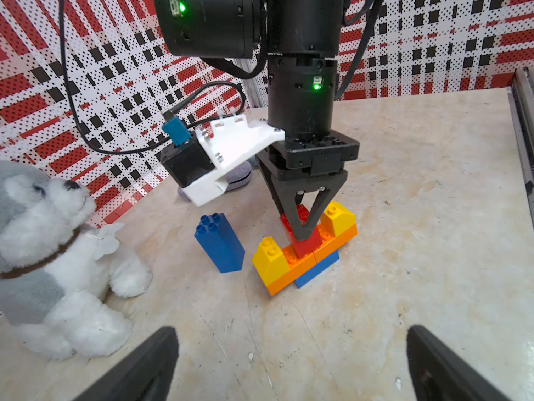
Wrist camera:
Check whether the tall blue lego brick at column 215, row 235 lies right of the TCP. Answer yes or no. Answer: No
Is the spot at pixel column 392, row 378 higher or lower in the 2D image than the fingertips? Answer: Lower
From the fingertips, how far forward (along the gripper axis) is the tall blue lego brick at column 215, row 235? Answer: Approx. 18.5 centimeters
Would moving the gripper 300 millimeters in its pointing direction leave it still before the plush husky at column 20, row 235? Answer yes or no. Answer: No
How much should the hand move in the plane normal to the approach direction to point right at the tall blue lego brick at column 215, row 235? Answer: Left 9.1 centimeters / down 8.0 centimeters
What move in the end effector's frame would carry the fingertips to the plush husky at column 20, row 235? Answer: Left 26.3 centimeters / down 4.4 centimeters / forward 13.2 centimeters
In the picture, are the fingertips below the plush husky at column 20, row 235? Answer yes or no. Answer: Yes
